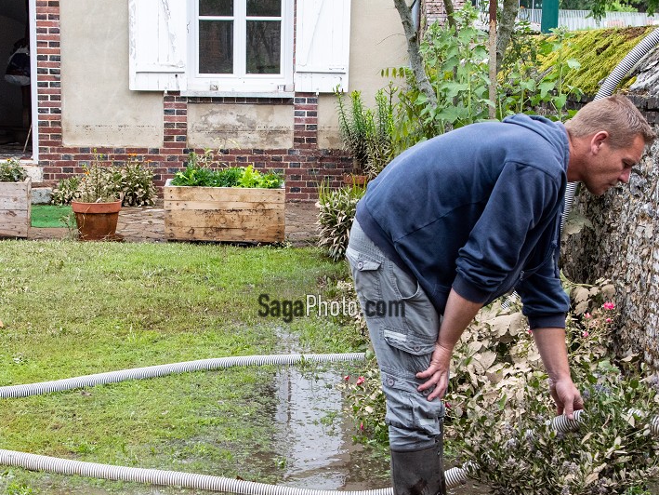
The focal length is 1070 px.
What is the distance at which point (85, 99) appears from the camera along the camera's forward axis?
499 inches

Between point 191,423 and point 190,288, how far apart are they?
3.00 metres

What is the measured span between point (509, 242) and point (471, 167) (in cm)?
30

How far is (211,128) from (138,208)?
4.37ft

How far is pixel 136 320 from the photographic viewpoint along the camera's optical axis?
23.4 feet

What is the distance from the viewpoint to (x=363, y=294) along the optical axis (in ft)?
12.8

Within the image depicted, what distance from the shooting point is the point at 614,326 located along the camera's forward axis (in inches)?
250

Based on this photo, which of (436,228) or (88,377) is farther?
(88,377)

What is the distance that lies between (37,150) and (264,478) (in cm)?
897

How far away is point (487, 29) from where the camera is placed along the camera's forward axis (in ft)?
30.8

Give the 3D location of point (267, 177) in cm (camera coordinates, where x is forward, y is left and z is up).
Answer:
(1068, 62, 69)

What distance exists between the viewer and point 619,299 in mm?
6311

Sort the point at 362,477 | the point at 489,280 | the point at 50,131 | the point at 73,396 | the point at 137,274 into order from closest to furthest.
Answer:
the point at 489,280 → the point at 362,477 → the point at 73,396 → the point at 137,274 → the point at 50,131

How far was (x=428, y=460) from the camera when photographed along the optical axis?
3.94 metres

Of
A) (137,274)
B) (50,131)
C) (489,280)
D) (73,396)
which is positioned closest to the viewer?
(489,280)

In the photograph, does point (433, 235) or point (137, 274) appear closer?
point (433, 235)

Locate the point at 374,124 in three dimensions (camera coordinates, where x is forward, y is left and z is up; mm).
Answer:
(12294, -508, 1396)

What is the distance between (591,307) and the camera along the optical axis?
21.2ft

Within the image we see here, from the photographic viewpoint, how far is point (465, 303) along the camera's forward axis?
3.58 m

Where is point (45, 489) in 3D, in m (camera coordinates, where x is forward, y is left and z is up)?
(4.39, 1.18, -1.00)

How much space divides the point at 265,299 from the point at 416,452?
4.00 metres

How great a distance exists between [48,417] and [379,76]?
27.1ft

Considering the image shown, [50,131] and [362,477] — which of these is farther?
[50,131]
